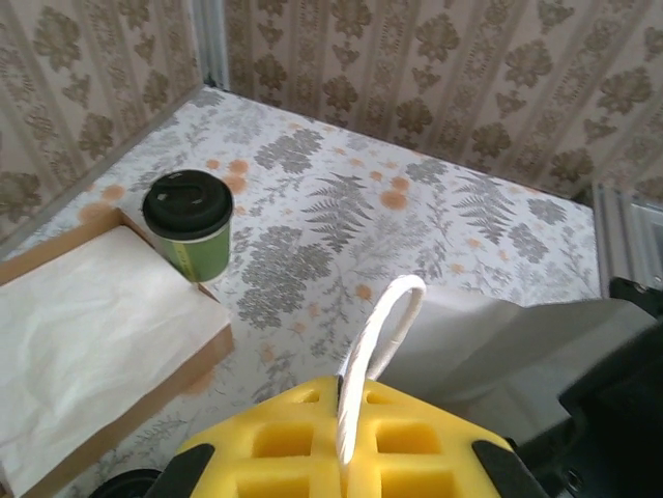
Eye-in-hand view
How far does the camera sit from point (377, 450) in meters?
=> 0.068 m.
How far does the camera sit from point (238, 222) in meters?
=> 0.544 m.
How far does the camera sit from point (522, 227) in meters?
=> 0.604 m.
